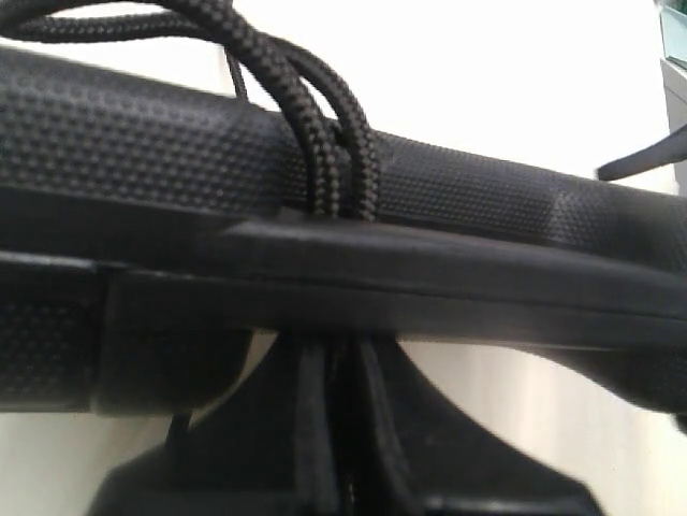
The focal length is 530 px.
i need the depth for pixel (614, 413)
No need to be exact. 34 cm
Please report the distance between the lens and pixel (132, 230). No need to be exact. 8 cm
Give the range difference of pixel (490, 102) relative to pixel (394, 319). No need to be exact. 31 cm
